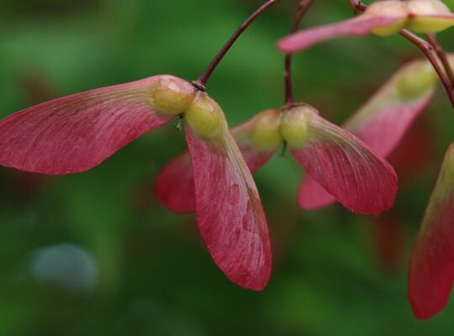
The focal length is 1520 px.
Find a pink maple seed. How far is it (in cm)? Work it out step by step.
Pixel: (226, 198)
Edges: (197, 94), (253, 289)
Size in pixels = sqrt((253 - 197)^2 + (289 - 94)^2) = 203 px
Physical size ≈ 1.9 cm
Distance from the camera = focal length * physical size / size in pixels = 1520 * 1.9 / 203 = 14.2 cm
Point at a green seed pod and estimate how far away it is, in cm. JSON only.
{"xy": [205, 117], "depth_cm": 14.5}
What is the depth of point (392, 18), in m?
0.137
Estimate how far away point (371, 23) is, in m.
0.132
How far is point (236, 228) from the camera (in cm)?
14.1
